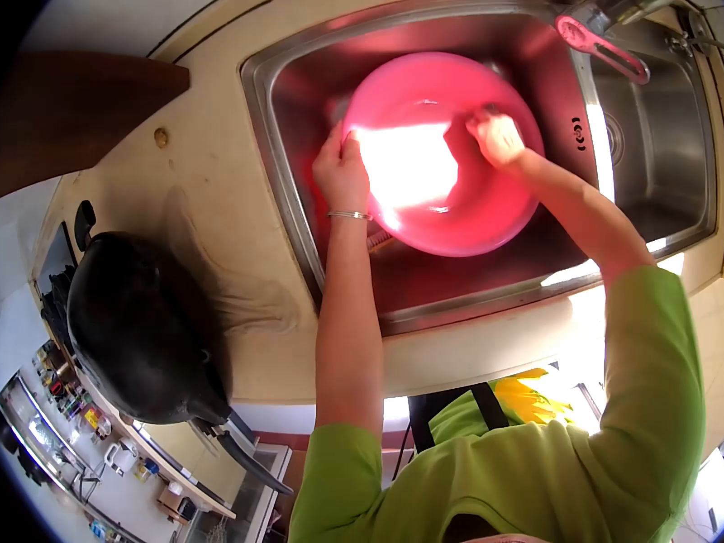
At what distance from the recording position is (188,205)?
292 millimetres

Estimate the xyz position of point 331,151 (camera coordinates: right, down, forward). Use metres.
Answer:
(-0.037, -0.137, 0.299)

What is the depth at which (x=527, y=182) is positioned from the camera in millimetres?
305

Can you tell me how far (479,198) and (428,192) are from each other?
0.268ft

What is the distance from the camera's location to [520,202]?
0.38m

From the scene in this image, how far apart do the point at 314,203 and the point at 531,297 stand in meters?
0.30

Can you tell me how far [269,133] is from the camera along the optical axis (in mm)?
280

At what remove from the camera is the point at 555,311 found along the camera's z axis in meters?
0.27

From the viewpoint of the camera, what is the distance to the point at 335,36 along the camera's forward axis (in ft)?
0.74

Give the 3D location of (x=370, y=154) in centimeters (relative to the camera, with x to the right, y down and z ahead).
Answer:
(1.1, -17.9, 40.2)

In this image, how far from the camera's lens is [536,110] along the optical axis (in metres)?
0.30

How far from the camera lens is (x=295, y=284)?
1.026ft

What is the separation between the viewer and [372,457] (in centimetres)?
22.5

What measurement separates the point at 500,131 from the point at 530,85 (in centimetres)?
10.4

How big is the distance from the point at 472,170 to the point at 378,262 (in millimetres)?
220

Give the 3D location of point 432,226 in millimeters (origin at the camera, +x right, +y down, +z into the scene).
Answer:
(96, -62, 370)

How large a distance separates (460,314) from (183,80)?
0.45 m
